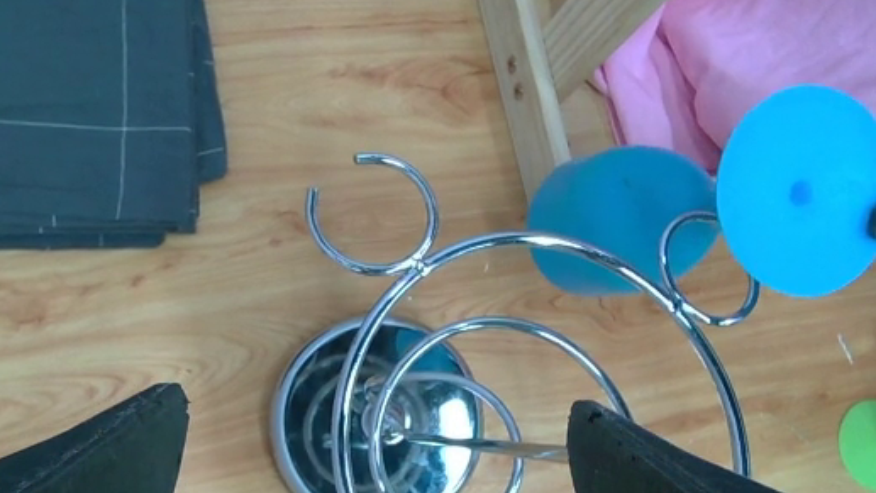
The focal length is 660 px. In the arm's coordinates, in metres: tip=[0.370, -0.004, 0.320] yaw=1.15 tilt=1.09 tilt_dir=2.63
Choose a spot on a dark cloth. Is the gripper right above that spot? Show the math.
Dark cloth: at (56, 122)
Spot straight below the gripper: (335, 421)
Error right in the image ≈ -0.162 m
Error up in the image ≈ 0.195 m
Image right, in the arm's axes = (cos(yaw), sin(yaw)) = (cos(1.15), sin(1.15)) = (0.408, 0.913)
Image up, in the arm's axes = (-sin(yaw), cos(yaw)) = (-0.913, 0.408)
Move = error right · image right + error up · image up = -0.162 · (0.408, 0.913) + 0.195 · (-0.913, 0.408) = (-0.244, -0.068) m
Goal = tip + move = (0.370, -0.004) + (-0.244, -0.068) = (0.126, -0.072) m
Length of the move = √((-0.244)² + (-0.068)²) = 0.253 m
Lined up (within 0.02 m)? 0.253 ≥ 0.02, so no
